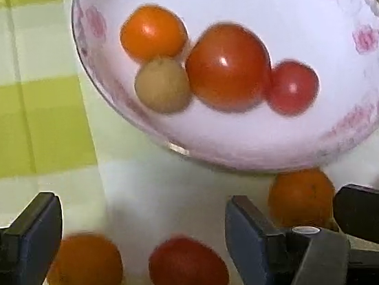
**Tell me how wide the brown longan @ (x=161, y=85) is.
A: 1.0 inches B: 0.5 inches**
A

